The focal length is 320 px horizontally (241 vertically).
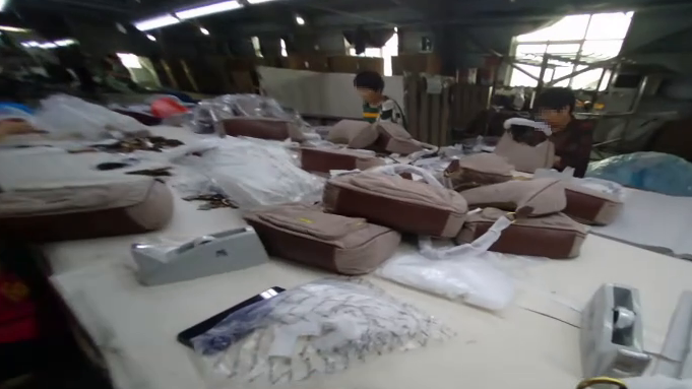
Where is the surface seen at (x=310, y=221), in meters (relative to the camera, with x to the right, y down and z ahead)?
(-0.073, 0.077, 0.738)

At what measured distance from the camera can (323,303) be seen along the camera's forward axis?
1.584 ft

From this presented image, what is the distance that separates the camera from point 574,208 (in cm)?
82.8

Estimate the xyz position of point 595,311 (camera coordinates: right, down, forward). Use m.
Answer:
(0.390, 0.239, 0.388)

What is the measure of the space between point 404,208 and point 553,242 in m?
0.376

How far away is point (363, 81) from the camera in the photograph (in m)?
2.485

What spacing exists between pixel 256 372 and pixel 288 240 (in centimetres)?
40.2

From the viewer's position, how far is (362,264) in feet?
2.218

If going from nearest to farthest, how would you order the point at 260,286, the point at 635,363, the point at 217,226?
the point at 635,363, the point at 260,286, the point at 217,226

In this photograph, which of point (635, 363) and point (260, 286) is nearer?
point (635, 363)

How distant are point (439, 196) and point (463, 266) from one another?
0.230 meters

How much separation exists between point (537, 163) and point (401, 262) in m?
1.207

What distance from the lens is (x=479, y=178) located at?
898mm

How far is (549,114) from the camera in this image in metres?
1.639

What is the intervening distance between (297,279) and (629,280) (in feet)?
2.418

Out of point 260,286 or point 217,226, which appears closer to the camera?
point 260,286

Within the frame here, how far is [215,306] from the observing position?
62.4cm

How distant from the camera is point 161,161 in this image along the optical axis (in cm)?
187.6

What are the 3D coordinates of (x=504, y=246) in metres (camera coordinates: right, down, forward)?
(0.349, 0.145, 0.656)

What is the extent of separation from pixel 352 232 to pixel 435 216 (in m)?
0.195

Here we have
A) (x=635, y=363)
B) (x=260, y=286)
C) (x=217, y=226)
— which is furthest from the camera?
(x=217, y=226)

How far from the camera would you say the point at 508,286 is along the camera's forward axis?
54.5cm
